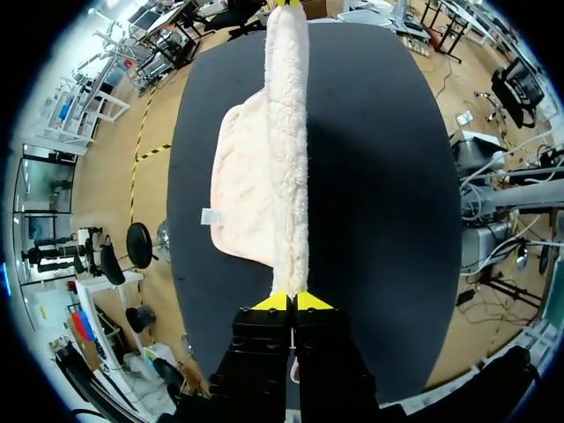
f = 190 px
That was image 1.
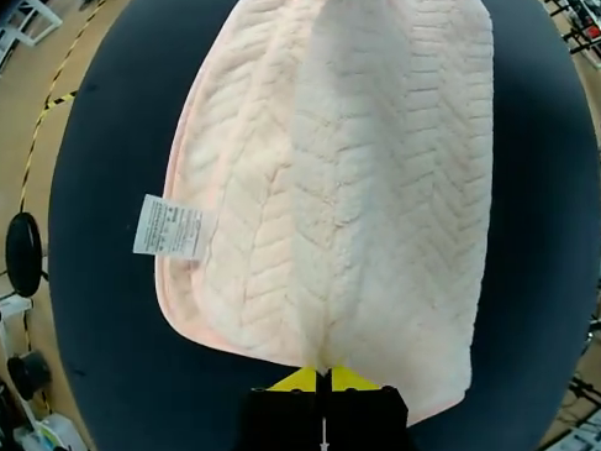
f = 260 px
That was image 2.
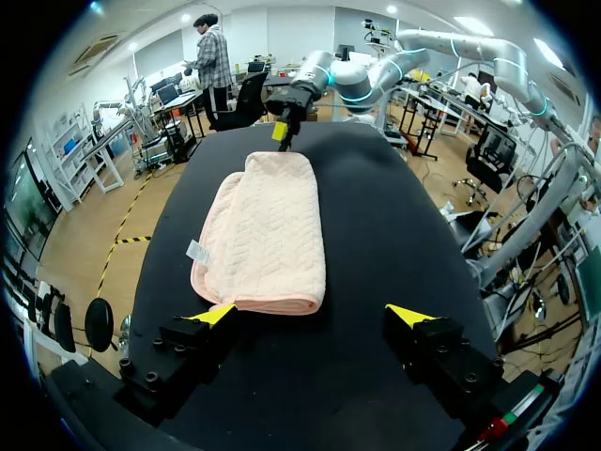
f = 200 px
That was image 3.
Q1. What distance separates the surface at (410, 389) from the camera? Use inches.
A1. 7.5 inches

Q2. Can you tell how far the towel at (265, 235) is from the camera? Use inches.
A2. 12.8 inches

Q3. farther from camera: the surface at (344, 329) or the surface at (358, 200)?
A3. the surface at (358, 200)

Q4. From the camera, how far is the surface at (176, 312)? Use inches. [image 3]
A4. 10.0 inches

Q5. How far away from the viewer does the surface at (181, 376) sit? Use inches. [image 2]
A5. 6.3 inches

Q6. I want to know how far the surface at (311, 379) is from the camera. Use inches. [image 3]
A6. 8.4 inches

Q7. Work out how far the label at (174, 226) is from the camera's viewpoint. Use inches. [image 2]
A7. 5.2 inches

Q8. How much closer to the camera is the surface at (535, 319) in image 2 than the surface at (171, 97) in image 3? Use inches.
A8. 46.2 inches

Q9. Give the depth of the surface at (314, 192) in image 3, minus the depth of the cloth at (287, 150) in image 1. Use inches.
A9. 10.4 inches

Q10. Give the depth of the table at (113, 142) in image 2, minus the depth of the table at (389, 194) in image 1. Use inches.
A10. -5.7 inches

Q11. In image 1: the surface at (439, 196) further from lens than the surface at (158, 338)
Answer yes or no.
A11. no

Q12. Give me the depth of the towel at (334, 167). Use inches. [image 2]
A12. 5.5 inches

